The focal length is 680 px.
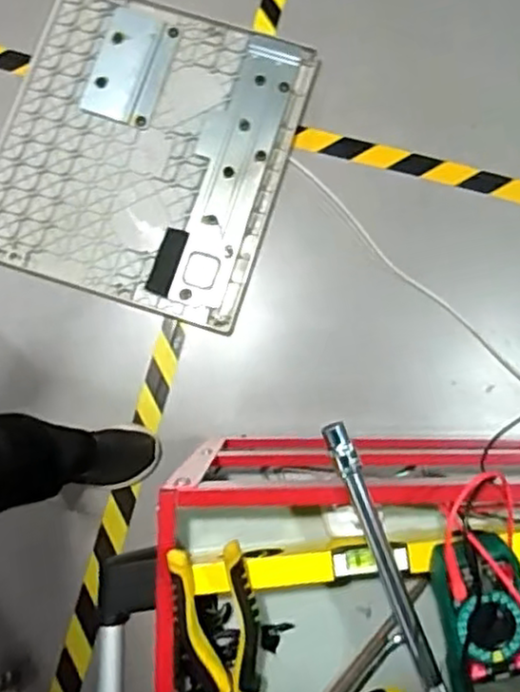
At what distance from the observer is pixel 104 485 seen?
4.031 ft

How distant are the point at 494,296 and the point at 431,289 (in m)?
0.118

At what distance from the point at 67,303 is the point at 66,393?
164 millimetres

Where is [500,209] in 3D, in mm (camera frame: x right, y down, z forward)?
(463, -267, 1268)

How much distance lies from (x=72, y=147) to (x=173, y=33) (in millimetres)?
304

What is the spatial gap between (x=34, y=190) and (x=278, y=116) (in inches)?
19.16

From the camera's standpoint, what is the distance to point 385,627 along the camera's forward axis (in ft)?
1.938

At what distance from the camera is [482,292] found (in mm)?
1265

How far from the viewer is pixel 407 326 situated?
1.280m

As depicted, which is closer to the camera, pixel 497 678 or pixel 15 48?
pixel 497 678

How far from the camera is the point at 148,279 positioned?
4.130 ft

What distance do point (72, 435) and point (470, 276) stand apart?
76.8 cm

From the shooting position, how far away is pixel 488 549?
511 mm

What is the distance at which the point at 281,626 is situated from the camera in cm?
59.3

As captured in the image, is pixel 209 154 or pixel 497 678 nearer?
pixel 497 678

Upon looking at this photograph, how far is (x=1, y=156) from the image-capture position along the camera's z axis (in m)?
1.273

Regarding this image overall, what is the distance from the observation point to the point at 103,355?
49.52 inches

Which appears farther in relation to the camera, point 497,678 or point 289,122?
point 289,122

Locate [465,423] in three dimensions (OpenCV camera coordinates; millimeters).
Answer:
(368, 131, 1231)

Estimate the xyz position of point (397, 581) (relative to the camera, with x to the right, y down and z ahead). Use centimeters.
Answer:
(10.7, 17.8, 55.2)

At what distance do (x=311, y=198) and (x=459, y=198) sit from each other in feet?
0.948
